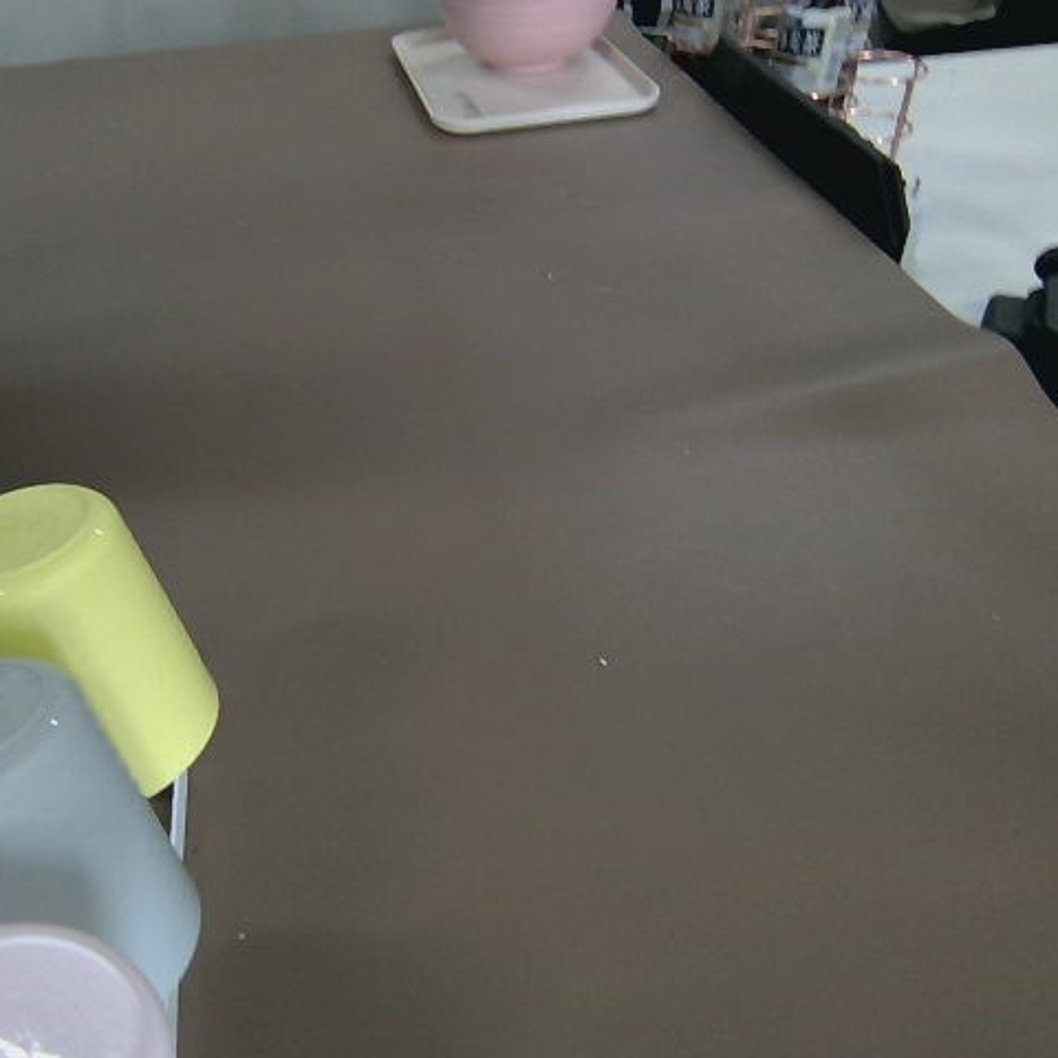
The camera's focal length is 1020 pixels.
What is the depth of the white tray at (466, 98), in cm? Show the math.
Actual span ~ 24.0 cm
Opposite edges: (411, 80), (651, 80)
Apparent span = 651 - 411 = 240 px
Depth = focal length * actual span / apparent span = 1020 * 24.0 / 240 = 102.0 cm
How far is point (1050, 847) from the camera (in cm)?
36.9
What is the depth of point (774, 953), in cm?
34.7
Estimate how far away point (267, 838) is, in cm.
39.4
